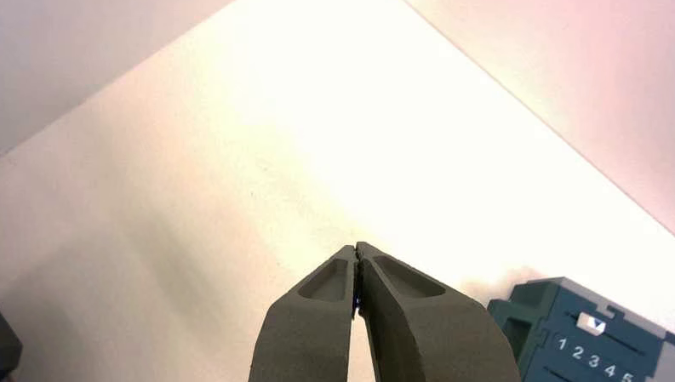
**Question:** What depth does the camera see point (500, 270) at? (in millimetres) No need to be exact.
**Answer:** 445 millimeters

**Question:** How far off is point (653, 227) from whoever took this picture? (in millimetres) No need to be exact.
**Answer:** 456 millimeters

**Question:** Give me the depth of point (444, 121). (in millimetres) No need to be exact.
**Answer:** 515 millimeters

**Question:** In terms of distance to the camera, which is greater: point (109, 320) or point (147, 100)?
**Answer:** Point (147, 100)

